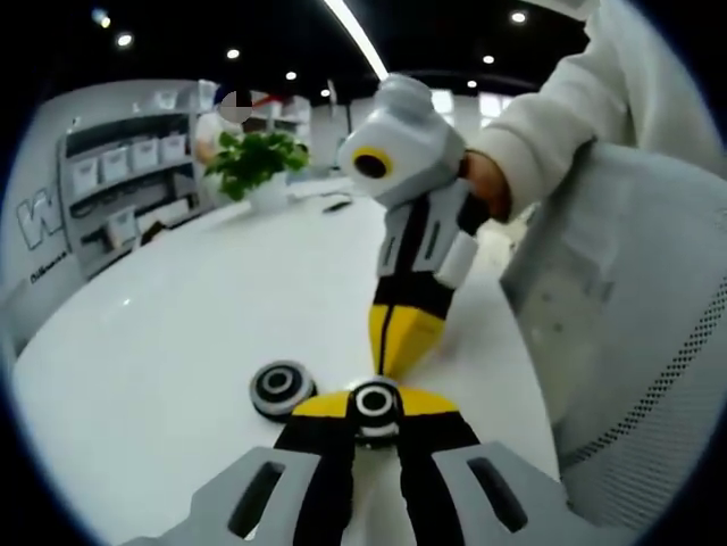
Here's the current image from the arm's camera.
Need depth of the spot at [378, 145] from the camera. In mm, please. 132 millimeters
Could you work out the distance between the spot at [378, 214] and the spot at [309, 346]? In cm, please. 42.5 centimeters
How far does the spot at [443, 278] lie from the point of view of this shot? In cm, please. 12.9 centimeters
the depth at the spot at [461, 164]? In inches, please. 6.3 inches
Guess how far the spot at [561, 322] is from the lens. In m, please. 0.170 meters
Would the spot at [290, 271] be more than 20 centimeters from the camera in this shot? yes
